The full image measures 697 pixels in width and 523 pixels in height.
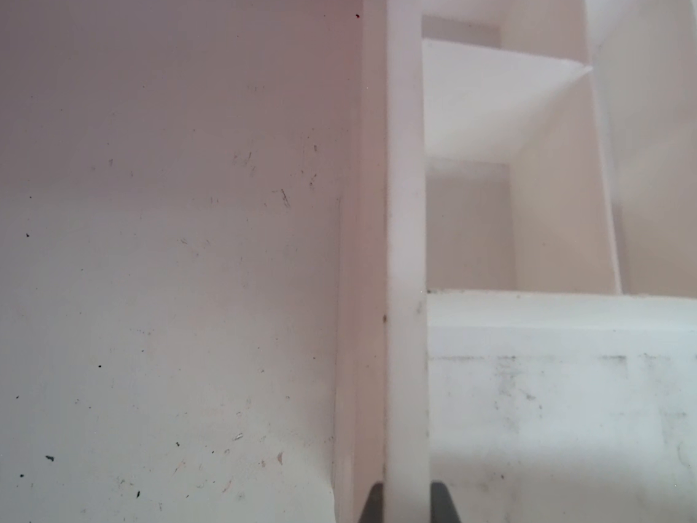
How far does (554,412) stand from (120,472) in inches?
11.70

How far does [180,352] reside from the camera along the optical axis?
331 millimetres

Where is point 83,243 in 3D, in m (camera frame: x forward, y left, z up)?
(0.348, 0.198, 0.012)

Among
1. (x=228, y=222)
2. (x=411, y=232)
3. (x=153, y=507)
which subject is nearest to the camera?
(x=411, y=232)

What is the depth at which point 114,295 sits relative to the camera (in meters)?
0.339

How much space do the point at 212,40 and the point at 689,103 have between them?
1.247ft

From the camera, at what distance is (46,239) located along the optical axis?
1.137 feet

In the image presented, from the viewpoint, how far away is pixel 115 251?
0.347 m

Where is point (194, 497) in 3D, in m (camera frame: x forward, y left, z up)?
(0.307, 0.107, -0.158)

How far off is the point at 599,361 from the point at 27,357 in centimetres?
37.0

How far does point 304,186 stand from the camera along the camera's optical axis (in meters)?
0.373

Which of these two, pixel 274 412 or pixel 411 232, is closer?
pixel 411 232

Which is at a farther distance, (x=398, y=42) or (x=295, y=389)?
(x=295, y=389)

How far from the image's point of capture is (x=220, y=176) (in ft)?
1.211

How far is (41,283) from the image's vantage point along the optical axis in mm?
338

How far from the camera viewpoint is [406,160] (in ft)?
0.326

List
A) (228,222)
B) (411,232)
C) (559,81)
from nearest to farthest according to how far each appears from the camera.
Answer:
(411,232)
(559,81)
(228,222)

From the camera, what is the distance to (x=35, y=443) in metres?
0.312

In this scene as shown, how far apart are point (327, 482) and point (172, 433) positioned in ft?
0.386

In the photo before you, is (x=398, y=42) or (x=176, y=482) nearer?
(x=398, y=42)

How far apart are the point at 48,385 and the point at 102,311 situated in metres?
0.057

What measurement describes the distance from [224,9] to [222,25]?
0.017 meters

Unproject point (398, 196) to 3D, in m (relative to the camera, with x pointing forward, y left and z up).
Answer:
(0.097, -0.012, 0.014)
